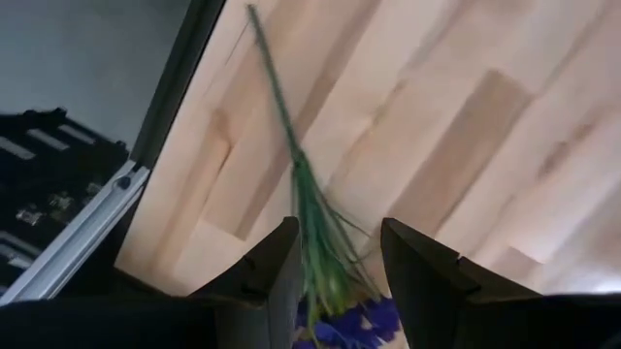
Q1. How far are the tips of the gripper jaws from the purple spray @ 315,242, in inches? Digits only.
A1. 5.4

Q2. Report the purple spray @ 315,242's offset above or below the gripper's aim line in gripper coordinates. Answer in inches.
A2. 3.1 down

